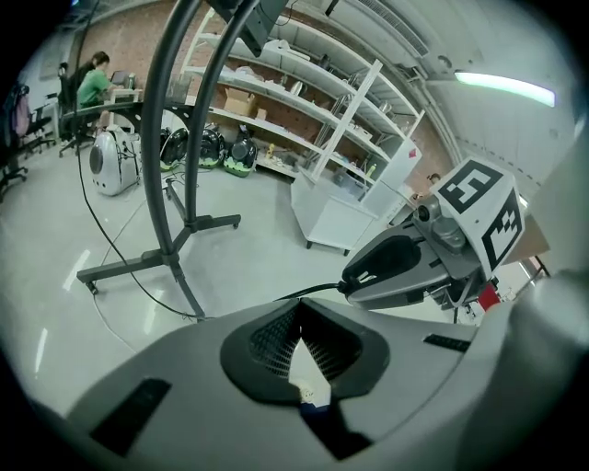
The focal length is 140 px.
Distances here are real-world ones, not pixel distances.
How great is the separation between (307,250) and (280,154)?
1614 mm

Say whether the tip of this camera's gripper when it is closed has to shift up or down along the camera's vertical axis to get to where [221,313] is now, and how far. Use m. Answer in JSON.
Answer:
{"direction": "down", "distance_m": 0.286}

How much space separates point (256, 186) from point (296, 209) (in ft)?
1.79

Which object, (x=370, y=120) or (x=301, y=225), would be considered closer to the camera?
(x=301, y=225)

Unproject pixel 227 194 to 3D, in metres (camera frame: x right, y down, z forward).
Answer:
(-0.615, -0.314, 1.115)

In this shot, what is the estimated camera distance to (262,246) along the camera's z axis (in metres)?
0.86

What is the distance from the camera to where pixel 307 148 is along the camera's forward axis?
2198 millimetres

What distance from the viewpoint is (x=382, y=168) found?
1.96m

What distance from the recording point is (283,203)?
1.43 m

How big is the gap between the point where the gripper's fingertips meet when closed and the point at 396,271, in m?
0.09

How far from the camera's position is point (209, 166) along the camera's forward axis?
1.26 metres

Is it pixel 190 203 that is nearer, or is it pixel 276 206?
pixel 190 203

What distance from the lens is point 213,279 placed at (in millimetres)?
568

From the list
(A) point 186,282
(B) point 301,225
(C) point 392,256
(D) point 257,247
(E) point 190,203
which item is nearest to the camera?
(C) point 392,256

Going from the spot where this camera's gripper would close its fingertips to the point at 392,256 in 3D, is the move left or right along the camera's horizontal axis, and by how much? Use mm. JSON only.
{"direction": "right", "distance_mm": 112}

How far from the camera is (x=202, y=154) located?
3.693 ft

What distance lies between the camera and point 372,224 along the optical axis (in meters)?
2.37

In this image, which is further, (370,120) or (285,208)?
(370,120)

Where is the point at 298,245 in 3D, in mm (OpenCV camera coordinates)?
(0, 109, 1030)

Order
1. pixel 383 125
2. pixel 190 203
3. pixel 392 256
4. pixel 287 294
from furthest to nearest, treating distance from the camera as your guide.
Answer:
pixel 383 125
pixel 287 294
pixel 190 203
pixel 392 256

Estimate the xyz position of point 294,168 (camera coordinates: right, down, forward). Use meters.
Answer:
(-0.067, -0.888, 1.903)

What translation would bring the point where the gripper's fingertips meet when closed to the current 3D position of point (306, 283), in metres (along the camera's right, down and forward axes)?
(0.035, 0.262, 0.683)

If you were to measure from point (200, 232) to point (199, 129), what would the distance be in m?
0.56

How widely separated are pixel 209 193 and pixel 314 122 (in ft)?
6.44

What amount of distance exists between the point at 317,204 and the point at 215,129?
1375 mm

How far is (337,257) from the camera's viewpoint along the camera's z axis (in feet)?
3.71

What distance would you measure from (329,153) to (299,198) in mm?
856
